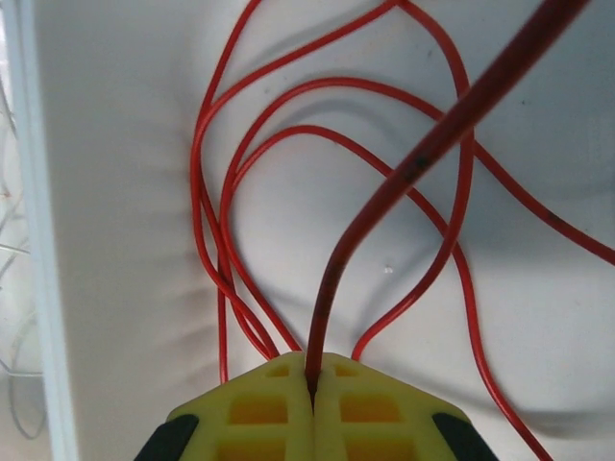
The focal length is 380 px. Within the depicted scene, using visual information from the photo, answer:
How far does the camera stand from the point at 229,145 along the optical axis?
0.15 meters

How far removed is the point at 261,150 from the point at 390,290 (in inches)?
2.72

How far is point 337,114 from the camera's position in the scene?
0.13 meters

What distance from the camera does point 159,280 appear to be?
0.13 meters

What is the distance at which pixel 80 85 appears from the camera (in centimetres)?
10.7

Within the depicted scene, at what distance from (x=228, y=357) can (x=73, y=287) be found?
70mm

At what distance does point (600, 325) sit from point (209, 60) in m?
0.16

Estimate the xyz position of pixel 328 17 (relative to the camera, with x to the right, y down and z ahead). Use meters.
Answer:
(0.007, -0.075, 0.129)

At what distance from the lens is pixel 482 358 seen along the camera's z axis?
0.385 feet

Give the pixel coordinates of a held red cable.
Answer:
[408,178]

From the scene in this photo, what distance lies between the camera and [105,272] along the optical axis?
11.3cm

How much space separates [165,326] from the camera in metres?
0.13

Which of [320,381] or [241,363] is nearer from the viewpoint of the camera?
[320,381]

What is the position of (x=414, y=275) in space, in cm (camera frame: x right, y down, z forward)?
(3.5, 1.4, 12.5)

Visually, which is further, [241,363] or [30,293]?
[30,293]

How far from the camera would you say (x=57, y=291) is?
101mm

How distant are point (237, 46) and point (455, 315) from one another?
125 millimetres

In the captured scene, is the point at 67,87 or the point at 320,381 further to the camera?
the point at 67,87
